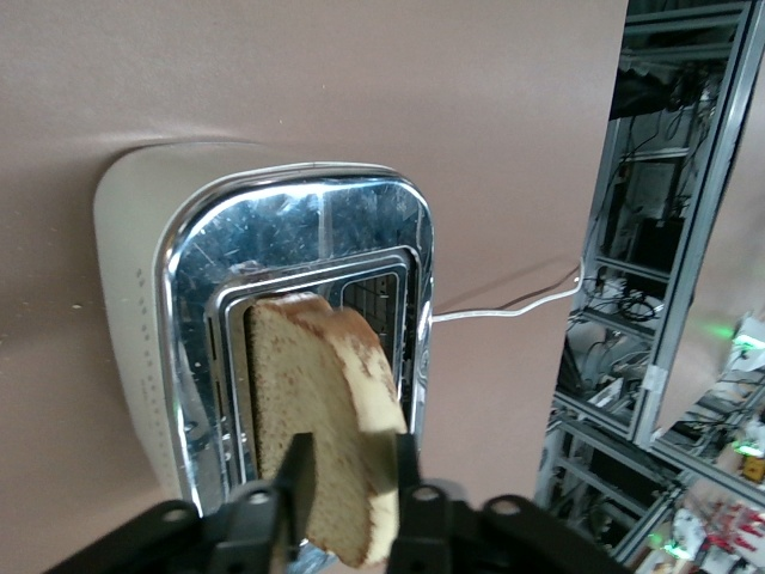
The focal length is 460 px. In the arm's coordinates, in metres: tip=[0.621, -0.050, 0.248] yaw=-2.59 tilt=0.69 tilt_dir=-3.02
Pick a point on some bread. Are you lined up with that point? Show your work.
Bread: at (317, 395)
Where the gripper would land if lowered vertically: (350, 453)
Gap right in the picture ≈ 0.000 m
Gap up in the picture ≈ 0.012 m
Picture right, in the arm's axes = (cos(yaw), sin(yaw)) = (cos(-2.59), sin(-2.59)) = (-0.852, -0.524)
Picture up, in the arm's axes = (-sin(yaw), cos(yaw)) = (0.524, -0.852)
Move = gap right × picture right + gap up × picture up = 0.000 × (-0.852, -0.524) + 0.012 × (0.524, -0.852) = (0.006, -0.010) m
Target = tip + move = (0.621, -0.050) + (0.006, -0.010) = (0.627, -0.060) m
Distance to move = √(0.006² + (-0.010)²) = 0.012 m
Lined up (within 0.02 m)? 0.012 < 0.02, so yes
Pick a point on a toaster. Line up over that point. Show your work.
Toaster: at (132, 299)
Where the gripper would land if lowered vertically: (350, 453)
Gap right in the picture ≈ -0.045 m
Gap up in the picture ≈ 0.036 m
Picture right, in the arm's axes = (cos(yaw), sin(yaw)) = (cos(-2.59), sin(-2.59)) = (-0.852, -0.524)
Picture up, in the arm's axes = (-sin(yaw), cos(yaw)) = (0.524, -0.852)
Move = gap right × picture right + gap up × picture up = -0.045 × (-0.852, -0.524) + 0.036 × (0.524, -0.852) = (0.057, -0.007) m
Target = tip + move = (0.621, -0.050) + (0.057, -0.007) = (0.678, -0.057) m
Distance to move = √(0.057² + (-0.007)²) = 0.057 m
Lined up before moving (within 0.02 m)? 0.057 ≥ 0.02, so no
